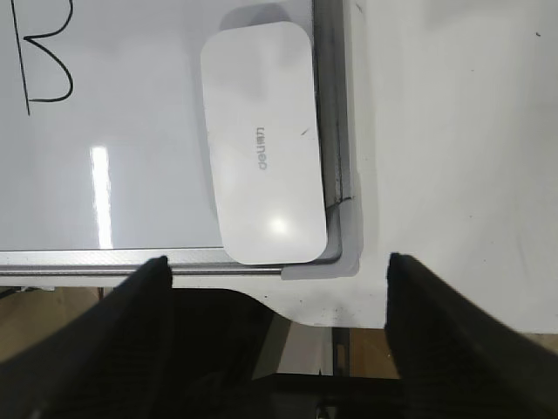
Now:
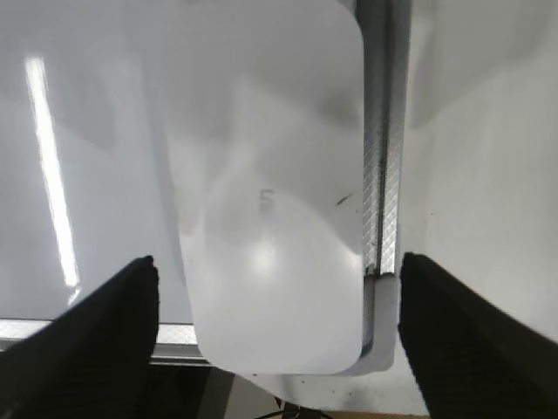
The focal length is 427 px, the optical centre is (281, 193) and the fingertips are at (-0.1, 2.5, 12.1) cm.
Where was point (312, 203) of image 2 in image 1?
[286, 135]
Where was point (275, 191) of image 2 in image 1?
[265, 128]
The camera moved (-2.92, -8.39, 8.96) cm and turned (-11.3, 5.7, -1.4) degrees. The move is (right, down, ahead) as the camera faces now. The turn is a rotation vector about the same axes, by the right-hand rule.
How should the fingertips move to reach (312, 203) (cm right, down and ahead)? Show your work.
In image 1: (286, 135)
Lens distortion: small
Without the rotation = (286, 135) rotated by (11.3, -5.7, 1.4) degrees = (245, 45)
Parallax in y = 45 - 203 = -158 px
Pixels from centre = 45 - 193 = -148 px
Depth = (focal length * move down - pixels from centre * move ahead) / parallax = (427 * (-8.39) - (-148) * 8.96) / (-158) = (-3582.53 - (-1326.08)) / (-158) = -2256.45 / (-158) = 14.3 cm
Right of the camera = (x - centre x) * depth / focal length = (312 - 281) * 14.3 / 427 = 1.0 cm
Down from the camera = (y - centre y) * depth / focal length = (203 - 193) * 14.3 / 427 = 0.3 cm
Offset = (right, down, depth) - fingertips = (1.0, 0.3, 14.3) - (-0.1, 2.5, 12.1) = (1.1, -2.2, 2.2) cm
Between the fingers? no
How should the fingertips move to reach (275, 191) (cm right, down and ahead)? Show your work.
In image 1: (265, 128)
Lens distortion: small
Without the rotation = (265, 128) rotated by (11.3, -5.7, 1.4) degrees = (223, 36)
Parallax in y = 36 - 191 = -155 px
Pixels from centre = 36 - 193 = -157 px
Depth = (focal length * move down - pixels from centre * move ahead) / parallax = (427 * (-8.39) - (-157) * 8.96) / (-155) = (-3582.53 - (-1406.72)) / (-155) = -2175.81 / (-155) = 14.0 cm
Right of the camera = (x - centre x) * depth / focal length = (275 - 281) * 14.0 / 427 = -0.2 cm
Down from the camera = (y - centre y) * depth / focal length = (191 - 193) * 14.0 / 427 = -0.1 cm
Offset = (right, down, depth) - fingertips = (-0.2, -0.1, 14.0) - (-0.1, 2.5, 12.1) = (-0.1, -2.6, 1.9) cm
Between the fingers? no
